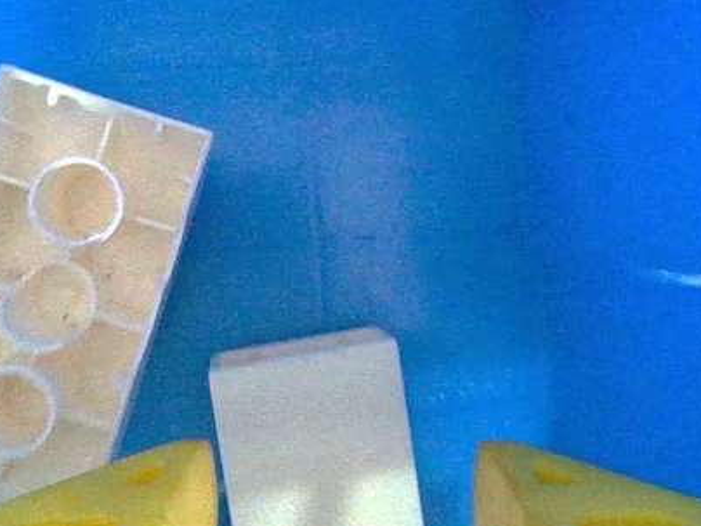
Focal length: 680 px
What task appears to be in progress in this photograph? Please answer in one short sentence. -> The gripper appears to be positioned to pick up a pale block from a blue surface.
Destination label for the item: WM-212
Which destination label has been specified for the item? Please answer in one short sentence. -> The specified destination label is WM-212.
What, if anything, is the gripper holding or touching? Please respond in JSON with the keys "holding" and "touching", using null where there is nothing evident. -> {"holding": null, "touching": null}
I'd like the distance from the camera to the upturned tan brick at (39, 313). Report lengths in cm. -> 10.0
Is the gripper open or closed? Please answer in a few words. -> The gripper is open.
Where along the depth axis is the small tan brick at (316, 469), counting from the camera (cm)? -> 11.4
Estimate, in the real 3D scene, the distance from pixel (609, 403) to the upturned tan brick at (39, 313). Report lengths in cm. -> 9.1
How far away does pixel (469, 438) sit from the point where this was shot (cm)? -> 13.6
